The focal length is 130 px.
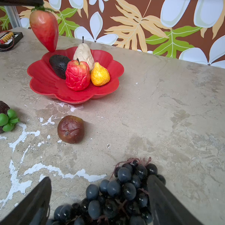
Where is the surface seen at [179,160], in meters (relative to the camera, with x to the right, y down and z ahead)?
(0.126, 0.086, 0.259)

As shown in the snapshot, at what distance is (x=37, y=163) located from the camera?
21.7 cm

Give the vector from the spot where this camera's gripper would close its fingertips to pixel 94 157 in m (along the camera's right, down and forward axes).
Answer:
(-0.024, 0.029, 0.145)

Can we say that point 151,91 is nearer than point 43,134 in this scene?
No

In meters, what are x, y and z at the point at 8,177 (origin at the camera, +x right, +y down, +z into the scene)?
(-0.176, 0.103, 0.195)

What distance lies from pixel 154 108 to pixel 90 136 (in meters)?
0.181

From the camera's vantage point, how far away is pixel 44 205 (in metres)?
0.078

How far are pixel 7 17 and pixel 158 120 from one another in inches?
34.96

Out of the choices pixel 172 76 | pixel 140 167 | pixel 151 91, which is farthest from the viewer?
pixel 172 76

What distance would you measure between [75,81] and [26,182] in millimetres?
223

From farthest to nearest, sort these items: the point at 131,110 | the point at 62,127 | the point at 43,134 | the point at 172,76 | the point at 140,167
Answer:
the point at 172,76
the point at 131,110
the point at 43,134
the point at 62,127
the point at 140,167

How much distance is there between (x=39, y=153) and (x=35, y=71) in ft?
0.702

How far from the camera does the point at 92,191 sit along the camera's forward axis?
16.1 centimetres

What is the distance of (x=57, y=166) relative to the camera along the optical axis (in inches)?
8.61

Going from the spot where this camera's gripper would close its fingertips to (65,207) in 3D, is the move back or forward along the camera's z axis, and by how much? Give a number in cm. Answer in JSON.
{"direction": "forward", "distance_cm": 6.6}

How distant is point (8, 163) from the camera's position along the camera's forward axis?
8.24 inches

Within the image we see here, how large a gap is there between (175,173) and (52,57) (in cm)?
39.8

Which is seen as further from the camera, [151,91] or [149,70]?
[149,70]

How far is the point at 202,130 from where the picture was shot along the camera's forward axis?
1.030ft

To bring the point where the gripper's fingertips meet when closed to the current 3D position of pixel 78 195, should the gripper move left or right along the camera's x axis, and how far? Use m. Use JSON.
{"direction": "left", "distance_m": 0.043}

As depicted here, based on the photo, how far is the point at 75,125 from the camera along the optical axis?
22.4cm

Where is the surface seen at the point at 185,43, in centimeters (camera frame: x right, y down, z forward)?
(28.6, -25.6, 53.7)

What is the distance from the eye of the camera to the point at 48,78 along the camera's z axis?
35.3 cm

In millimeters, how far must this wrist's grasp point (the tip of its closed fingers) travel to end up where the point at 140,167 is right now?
117

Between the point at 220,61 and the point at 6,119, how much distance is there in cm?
73.0

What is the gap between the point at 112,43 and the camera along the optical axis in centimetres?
61.1

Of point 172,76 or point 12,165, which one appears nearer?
point 12,165
